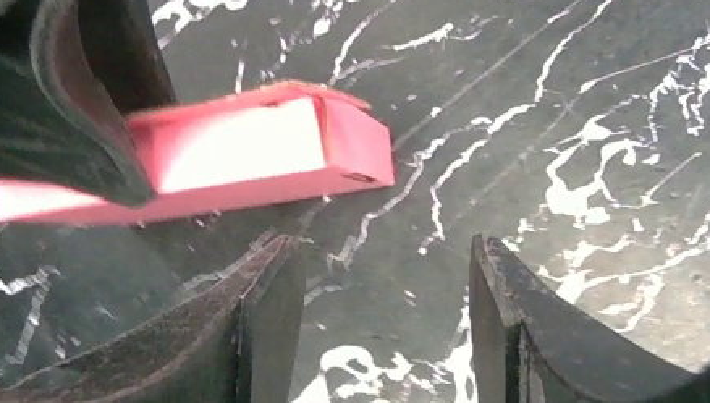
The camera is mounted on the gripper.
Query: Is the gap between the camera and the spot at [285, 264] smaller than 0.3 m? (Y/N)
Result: Y.
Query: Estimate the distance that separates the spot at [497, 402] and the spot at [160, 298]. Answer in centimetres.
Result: Approx. 23.1 cm.
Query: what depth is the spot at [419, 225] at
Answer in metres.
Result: Approx. 0.285 m.
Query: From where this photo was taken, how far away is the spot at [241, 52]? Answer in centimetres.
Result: Approx. 32.9 cm.
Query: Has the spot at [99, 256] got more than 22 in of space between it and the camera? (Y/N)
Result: N.
